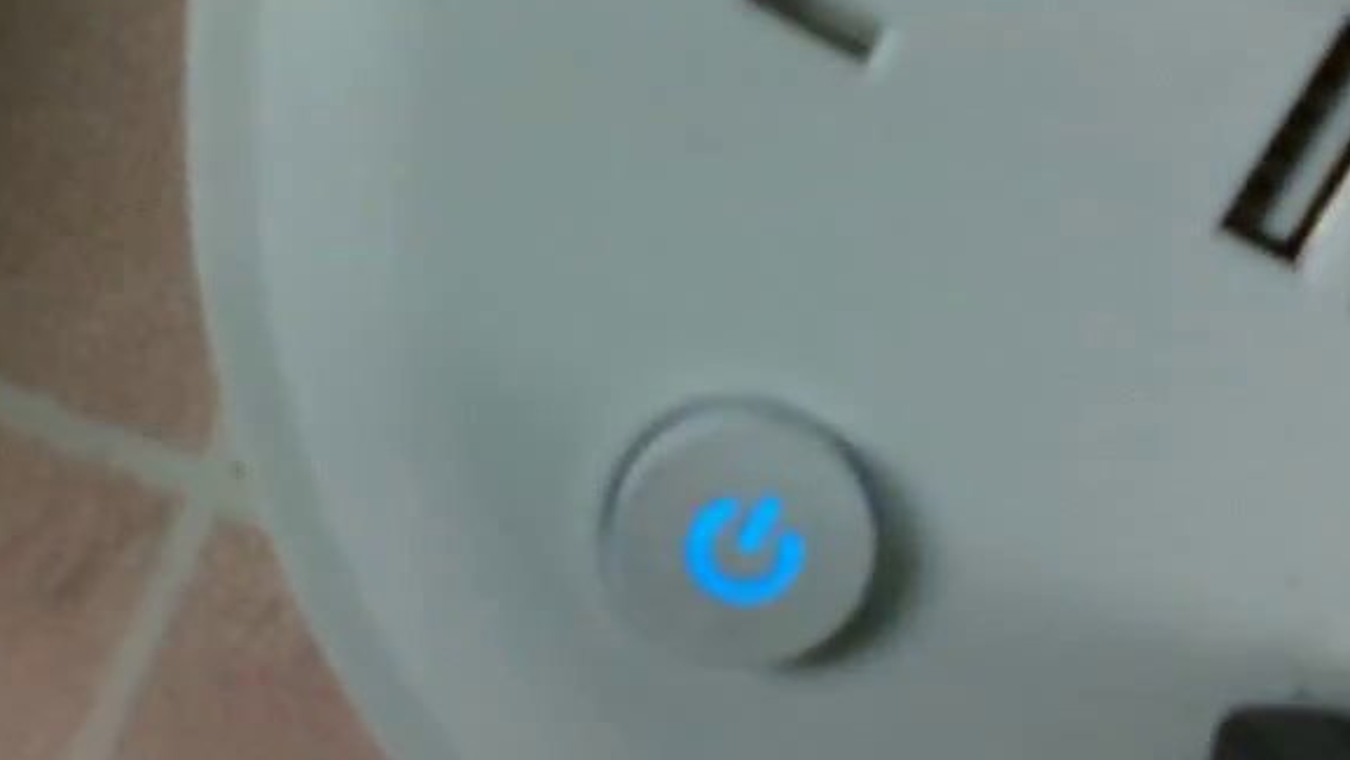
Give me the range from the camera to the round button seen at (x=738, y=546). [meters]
0.119 m, roughly.

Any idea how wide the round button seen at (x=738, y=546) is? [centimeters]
Roughly 1.5 cm.

